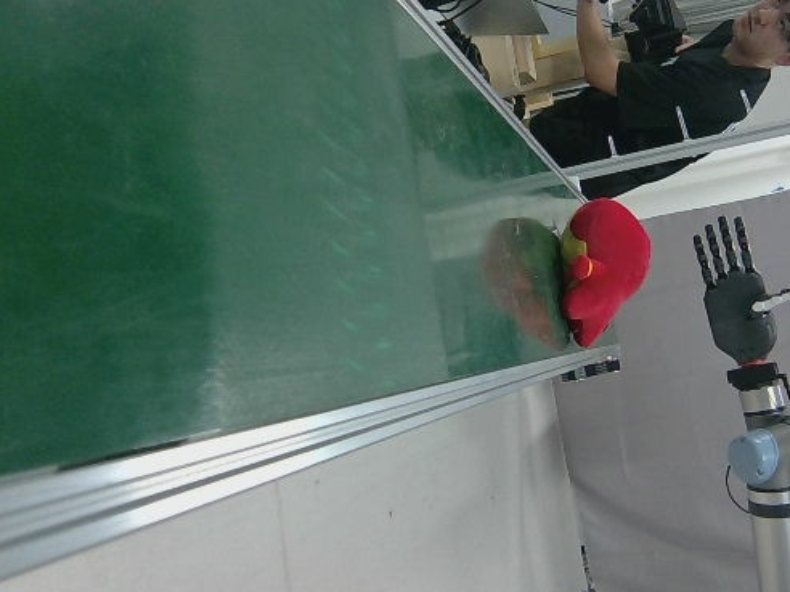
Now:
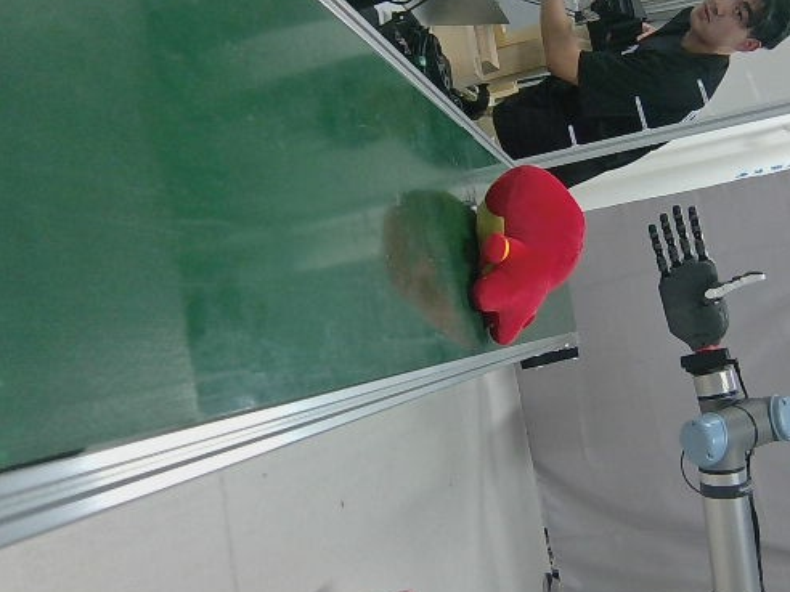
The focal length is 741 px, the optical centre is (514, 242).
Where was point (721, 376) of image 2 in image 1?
[769, 391]
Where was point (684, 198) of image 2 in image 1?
[728, 209]
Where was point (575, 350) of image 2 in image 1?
[617, 363]
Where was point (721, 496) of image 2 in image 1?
[771, 515]
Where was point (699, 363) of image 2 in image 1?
[746, 378]
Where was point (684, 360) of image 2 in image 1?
[730, 374]
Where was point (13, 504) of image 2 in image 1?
[118, 502]
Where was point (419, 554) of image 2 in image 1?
[463, 568]
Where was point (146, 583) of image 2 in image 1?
[204, 590]
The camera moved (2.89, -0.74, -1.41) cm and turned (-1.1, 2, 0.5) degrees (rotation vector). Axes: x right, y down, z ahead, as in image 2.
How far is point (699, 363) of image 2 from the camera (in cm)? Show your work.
In image 1: (746, 378)
Lens distortion: small
Without the rotation = (746, 378) rotated by (1.1, -2, -0.5) degrees = (718, 360)
Disparity in x = 718 - 699 = 19 px
Pixels from centre = 718 - 514 = 204 px
Depth = (focal length * move right - pixels from centre * move ahead) / disparity = (741 * 2.89 - 204 * (-1.41)) / 19 = (2141.49 - (-287.64)) / 19 = 2429.13 / 19 = 127.8 cm
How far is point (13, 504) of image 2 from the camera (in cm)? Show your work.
In image 1: (118, 502)
Lens distortion: small
Without the rotation = (118, 502) rotated by (1.1, -2, -0.5) degrees = (89, 495)
Disparity in x = 89 - 13 = 76 px
Pixels from centre = 89 - 514 = -425 px
Depth = (focal length * move right - pixels from centre * move ahead) / disparity = (741 * 2.89 - (-425) * (-1.41)) / 76 = (2141.49 - 599.25) / 76 = 1542.24 / 76 = 20.3 cm
